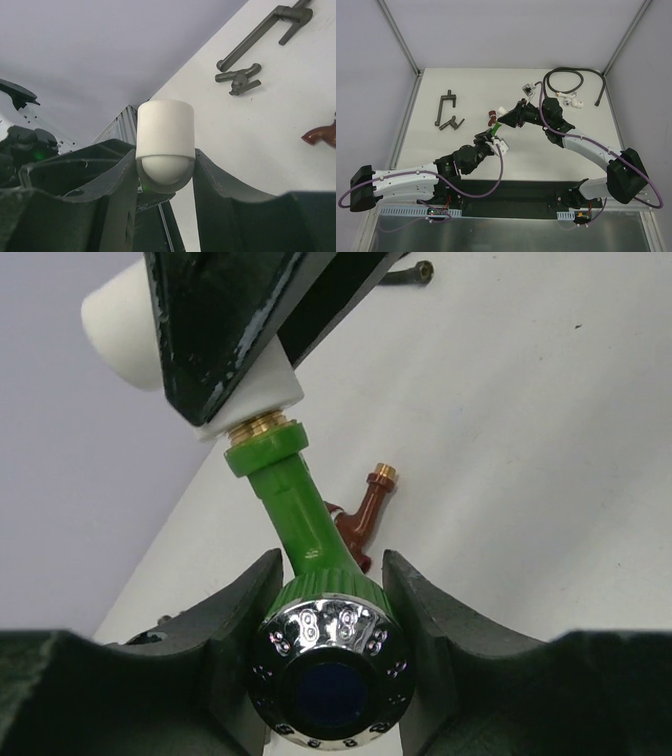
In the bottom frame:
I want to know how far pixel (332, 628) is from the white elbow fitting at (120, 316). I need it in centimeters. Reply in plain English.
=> Between pixel (332, 628) and the white elbow fitting at (120, 316), the distance is 10.1 centimeters.
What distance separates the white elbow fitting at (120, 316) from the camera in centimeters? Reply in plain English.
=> The image puts the white elbow fitting at (120, 316) at a depth of 11.2 centimeters.
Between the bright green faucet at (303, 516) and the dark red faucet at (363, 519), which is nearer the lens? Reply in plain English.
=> Between the dark red faucet at (363, 519) and the bright green faucet at (303, 516), the lens is nearest to the bright green faucet.
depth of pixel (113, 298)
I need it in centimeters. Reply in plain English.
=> The camera is separated from pixel (113, 298) by 11.2 centimeters.
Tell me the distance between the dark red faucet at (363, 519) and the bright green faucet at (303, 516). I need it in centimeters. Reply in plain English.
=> The distance of the dark red faucet at (363, 519) from the bright green faucet at (303, 516) is about 26.0 centimeters.
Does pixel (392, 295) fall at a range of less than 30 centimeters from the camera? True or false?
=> false
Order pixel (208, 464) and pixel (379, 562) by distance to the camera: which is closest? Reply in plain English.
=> Of pixel (208, 464) and pixel (379, 562), the shallower in depth is pixel (379, 562).
